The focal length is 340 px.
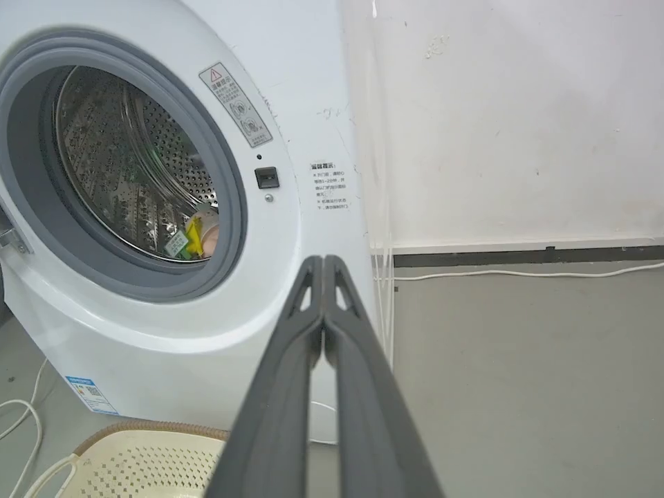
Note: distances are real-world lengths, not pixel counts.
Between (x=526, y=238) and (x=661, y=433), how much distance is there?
1.542ft

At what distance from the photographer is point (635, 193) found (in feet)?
2.54

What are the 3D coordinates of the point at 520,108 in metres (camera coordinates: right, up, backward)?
(0.403, 0.303, -0.729)

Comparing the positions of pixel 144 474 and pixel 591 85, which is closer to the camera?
pixel 144 474

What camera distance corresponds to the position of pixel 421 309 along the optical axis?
831 millimetres

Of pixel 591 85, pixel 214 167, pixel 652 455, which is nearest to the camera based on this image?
pixel 214 167

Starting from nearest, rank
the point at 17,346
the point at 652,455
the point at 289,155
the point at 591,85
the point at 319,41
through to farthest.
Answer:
the point at 319,41 < the point at 289,155 < the point at 652,455 < the point at 591,85 < the point at 17,346

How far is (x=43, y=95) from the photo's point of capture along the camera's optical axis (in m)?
0.38

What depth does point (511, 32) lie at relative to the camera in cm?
66.7

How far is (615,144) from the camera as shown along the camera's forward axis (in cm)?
73.3

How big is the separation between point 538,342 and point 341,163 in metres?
0.63

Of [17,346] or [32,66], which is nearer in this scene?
[32,66]

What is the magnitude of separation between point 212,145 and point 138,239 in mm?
333

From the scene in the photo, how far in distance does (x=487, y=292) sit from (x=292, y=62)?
29.74 inches

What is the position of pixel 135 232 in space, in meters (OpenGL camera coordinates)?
(-0.345, 0.030, -0.570)

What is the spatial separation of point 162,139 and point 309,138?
42.7 centimetres

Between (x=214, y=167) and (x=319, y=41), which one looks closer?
(x=319, y=41)

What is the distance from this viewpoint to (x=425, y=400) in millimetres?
631

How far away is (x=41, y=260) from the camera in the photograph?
0.47 metres

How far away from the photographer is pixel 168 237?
603 millimetres

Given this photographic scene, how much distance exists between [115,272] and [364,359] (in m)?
0.53

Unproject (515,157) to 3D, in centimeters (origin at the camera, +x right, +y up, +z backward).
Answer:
(41.7, 21.0, -77.9)

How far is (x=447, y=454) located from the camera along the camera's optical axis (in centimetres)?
54.5
